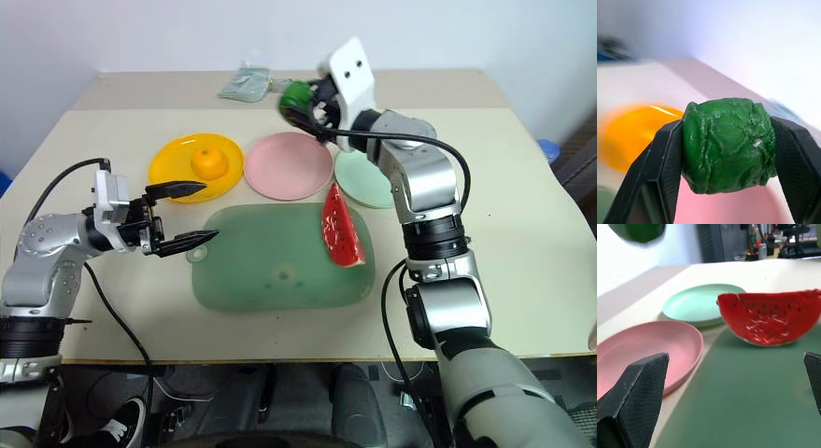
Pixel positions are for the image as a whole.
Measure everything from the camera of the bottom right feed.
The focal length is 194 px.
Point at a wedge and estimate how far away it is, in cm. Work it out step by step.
Pixel: (772, 316)
Edges: (724, 321), (820, 316)
Span in pixels = √((820 - 724)² + (321 - 316)²) = 96 px
Physical span ≈ 13.7 cm
Distance = focal length · physical span / span in pixels = 194 · 13.7 / 96 = 27.7 cm
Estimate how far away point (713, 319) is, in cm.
36.3
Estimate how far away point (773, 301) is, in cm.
27.9
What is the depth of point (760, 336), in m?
0.297
